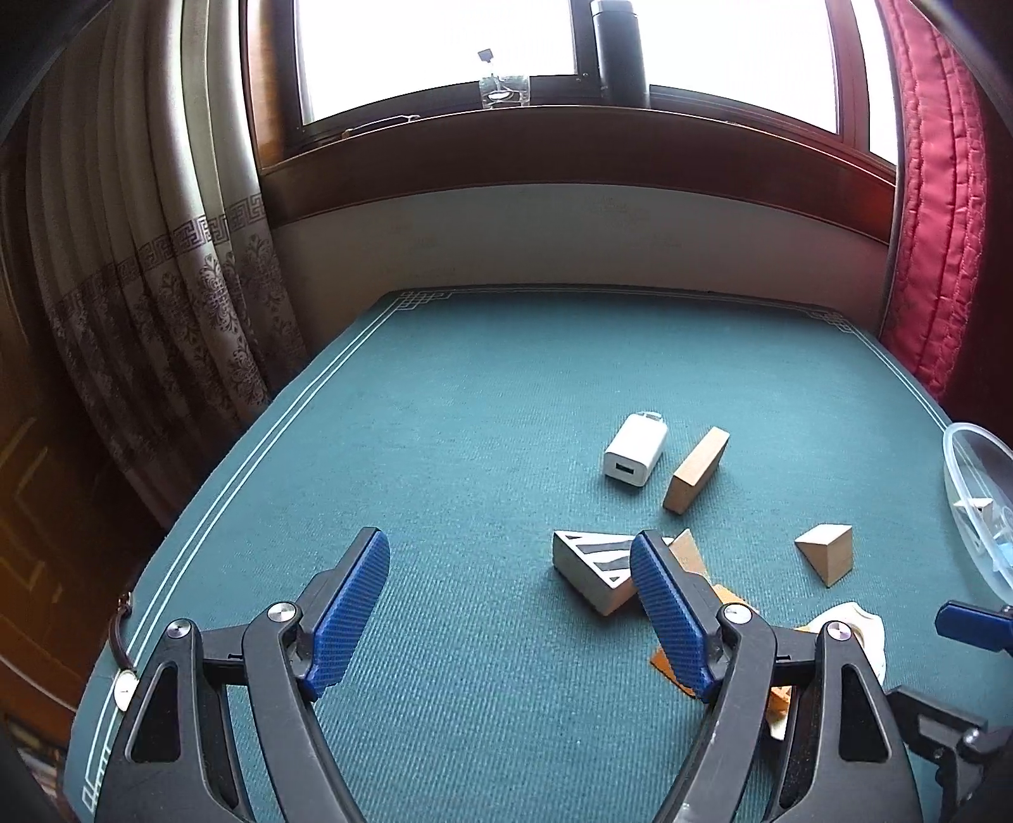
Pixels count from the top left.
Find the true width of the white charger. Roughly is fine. That'd be about 3cm.
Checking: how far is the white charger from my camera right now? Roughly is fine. Around 23cm.
